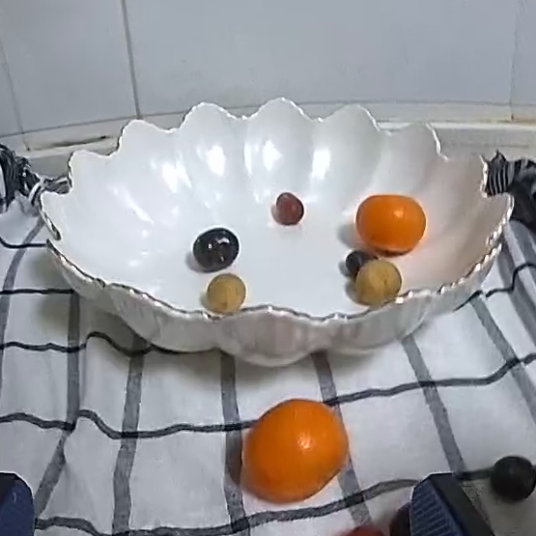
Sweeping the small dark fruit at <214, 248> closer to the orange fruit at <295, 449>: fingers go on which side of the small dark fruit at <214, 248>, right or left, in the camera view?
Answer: left
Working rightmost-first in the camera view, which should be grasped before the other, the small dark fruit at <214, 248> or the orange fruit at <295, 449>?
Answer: the orange fruit
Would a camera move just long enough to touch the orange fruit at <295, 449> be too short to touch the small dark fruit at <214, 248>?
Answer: yes
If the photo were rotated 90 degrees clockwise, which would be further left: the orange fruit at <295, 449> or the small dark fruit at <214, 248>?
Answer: the orange fruit
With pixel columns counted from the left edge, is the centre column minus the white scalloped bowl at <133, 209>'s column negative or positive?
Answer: positive
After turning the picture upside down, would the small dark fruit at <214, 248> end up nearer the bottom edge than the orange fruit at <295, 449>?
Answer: yes
